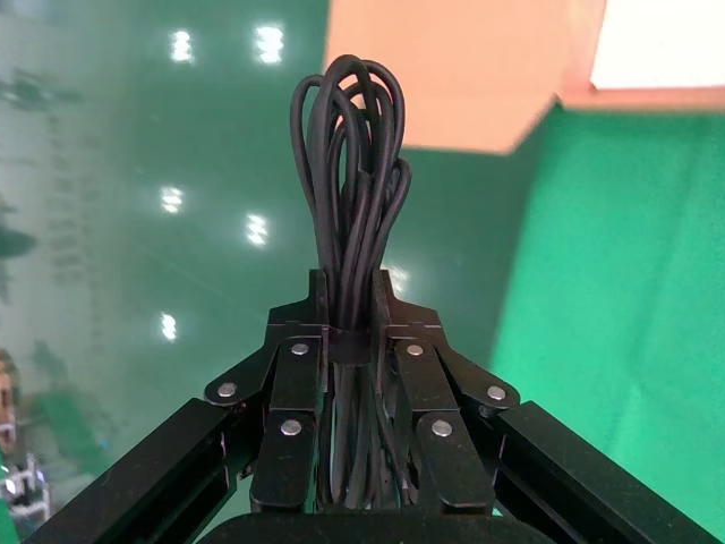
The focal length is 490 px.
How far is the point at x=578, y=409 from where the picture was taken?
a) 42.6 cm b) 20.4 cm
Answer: a
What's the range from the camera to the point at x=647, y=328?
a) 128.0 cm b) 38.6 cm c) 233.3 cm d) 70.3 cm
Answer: b
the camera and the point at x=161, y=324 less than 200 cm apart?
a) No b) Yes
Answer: b
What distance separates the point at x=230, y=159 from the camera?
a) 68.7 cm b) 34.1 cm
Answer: a
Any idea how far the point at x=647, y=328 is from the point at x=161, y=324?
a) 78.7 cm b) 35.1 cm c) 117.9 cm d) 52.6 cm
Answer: a
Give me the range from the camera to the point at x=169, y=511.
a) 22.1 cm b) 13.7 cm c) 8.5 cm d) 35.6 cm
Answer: c
